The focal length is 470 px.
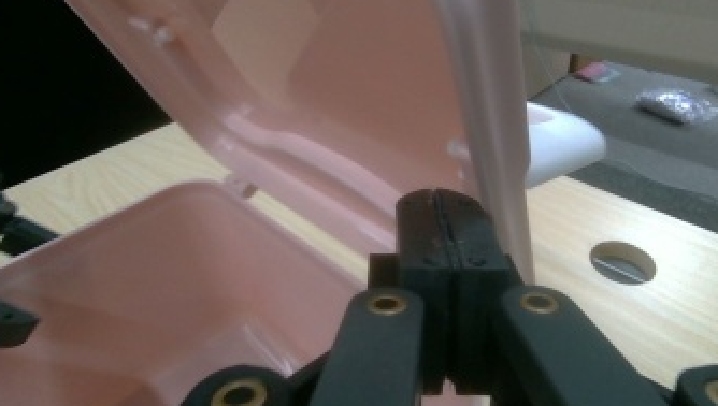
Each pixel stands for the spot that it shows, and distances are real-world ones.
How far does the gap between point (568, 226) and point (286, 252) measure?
0.27 meters

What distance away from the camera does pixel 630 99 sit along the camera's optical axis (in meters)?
1.81

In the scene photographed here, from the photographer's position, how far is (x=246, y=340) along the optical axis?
1.077ft

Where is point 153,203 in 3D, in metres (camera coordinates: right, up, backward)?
(-0.114, 0.000, -0.268)

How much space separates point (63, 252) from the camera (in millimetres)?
244

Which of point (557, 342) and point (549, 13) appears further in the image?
point (549, 13)

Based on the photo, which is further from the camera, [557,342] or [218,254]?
[218,254]

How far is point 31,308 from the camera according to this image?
0.795ft

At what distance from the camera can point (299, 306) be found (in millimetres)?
275

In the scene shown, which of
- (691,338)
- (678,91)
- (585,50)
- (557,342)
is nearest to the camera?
(557,342)

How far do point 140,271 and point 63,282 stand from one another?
1.50 inches

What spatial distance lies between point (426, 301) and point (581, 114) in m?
1.92

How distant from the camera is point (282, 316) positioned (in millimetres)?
306

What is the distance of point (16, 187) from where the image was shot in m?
0.54

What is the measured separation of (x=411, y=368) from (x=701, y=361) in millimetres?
324

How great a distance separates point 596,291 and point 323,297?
0.22 m

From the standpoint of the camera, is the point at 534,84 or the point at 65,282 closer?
the point at 65,282

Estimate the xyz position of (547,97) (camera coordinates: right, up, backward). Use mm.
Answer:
(784, 438, -1884)

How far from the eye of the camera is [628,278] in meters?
0.36

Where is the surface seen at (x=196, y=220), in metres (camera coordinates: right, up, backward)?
(-0.097, -0.010, -0.287)

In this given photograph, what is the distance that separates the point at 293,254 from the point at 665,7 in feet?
4.56

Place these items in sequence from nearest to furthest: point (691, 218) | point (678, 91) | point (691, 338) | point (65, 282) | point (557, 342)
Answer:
point (557, 342), point (65, 282), point (691, 338), point (691, 218), point (678, 91)

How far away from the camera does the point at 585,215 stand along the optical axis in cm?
40.8
